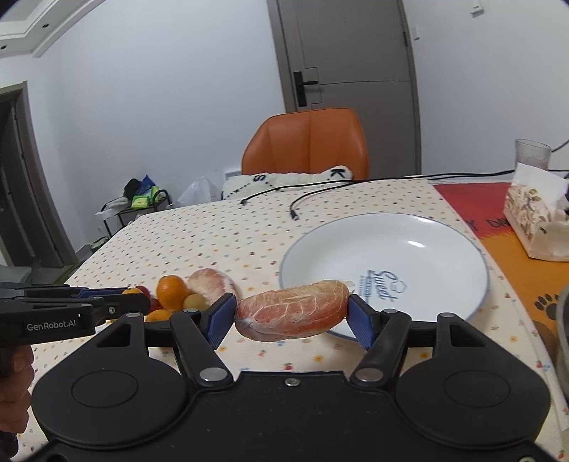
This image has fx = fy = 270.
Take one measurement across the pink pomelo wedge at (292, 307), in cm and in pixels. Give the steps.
True size ≈ 2.7 cm
Opposite edges: (288, 287), (298, 338)
Apparent size = √((298 − 288)² + (338 − 287)²) = 52 px
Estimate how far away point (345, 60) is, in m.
1.393
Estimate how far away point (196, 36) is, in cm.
135.0
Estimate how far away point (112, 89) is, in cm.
151.7
